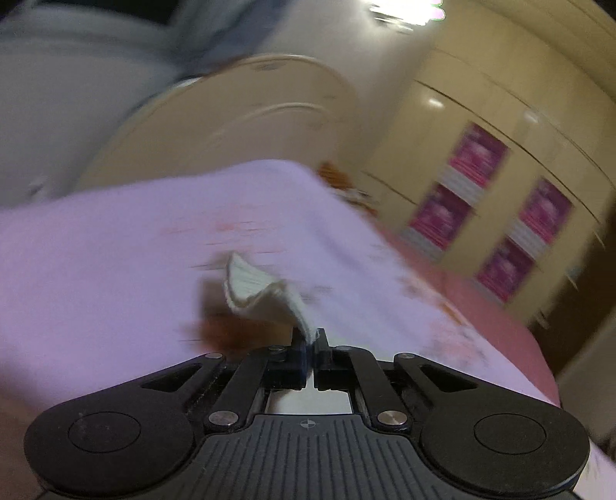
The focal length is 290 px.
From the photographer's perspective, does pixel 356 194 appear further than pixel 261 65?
Yes

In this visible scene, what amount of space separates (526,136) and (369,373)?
8.424 ft

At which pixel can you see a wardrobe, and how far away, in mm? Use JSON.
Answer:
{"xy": [484, 125], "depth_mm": 1793}

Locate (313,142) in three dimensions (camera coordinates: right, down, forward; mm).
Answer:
(26, -624, 1355)

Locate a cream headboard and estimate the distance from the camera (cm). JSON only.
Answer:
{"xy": [246, 115], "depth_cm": 86.5}

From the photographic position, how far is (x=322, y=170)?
158.7cm

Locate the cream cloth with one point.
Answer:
[262,292]

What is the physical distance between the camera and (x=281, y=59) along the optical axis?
30.88 inches

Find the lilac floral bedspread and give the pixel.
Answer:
[116, 250]

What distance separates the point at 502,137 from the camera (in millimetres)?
1752

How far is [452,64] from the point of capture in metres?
1.74

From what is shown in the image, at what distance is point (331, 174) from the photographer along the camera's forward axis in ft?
5.31

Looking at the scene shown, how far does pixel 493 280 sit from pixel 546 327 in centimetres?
106.6

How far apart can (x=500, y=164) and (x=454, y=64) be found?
93.6cm

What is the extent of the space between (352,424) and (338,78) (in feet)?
4.58

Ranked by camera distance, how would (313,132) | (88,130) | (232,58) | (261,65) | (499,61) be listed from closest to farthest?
(88,130), (232,58), (261,65), (313,132), (499,61)

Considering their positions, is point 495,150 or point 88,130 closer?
point 88,130

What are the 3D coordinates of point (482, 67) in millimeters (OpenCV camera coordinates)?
(1447, -1659, 1624)

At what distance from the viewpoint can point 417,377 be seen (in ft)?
0.26

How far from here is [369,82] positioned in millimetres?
1447

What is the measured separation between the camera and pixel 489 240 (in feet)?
6.62
